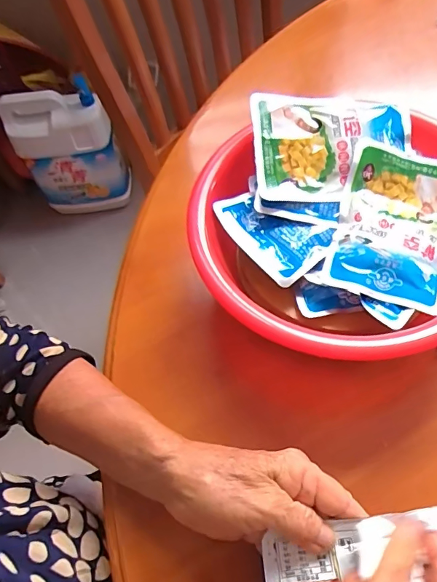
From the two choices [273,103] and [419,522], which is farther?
[273,103]

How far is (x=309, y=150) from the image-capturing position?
352 millimetres

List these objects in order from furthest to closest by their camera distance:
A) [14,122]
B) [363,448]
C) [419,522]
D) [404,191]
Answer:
1. [14,122]
2. [404,191]
3. [363,448]
4. [419,522]

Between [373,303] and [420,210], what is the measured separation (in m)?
0.09

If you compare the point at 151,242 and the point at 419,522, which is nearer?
the point at 419,522

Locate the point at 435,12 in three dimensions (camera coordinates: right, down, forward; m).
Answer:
(0.274, -0.341, 0.567)

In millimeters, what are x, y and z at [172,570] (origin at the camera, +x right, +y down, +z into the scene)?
(-30, 184, 262)

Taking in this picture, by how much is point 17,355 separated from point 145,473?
0.438 feet

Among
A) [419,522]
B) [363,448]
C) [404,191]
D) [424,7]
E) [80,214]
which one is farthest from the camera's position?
[80,214]

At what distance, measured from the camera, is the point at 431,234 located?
1.048 feet

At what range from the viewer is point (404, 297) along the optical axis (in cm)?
29.6

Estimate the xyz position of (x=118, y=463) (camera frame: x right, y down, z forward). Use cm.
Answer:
(-6.3, 11.1, 26.7)

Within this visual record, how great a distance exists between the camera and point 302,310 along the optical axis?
1.032 feet

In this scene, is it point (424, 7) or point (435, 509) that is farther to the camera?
point (424, 7)

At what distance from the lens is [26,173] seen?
4.467 feet

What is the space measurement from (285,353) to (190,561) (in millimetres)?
167

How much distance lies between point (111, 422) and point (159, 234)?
209 millimetres

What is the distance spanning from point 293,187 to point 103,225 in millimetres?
1242

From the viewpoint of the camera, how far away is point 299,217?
0.34 meters

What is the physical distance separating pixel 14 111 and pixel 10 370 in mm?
1101

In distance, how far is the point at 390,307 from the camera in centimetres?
29.5

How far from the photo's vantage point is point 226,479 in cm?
22.9

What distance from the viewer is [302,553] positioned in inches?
9.51
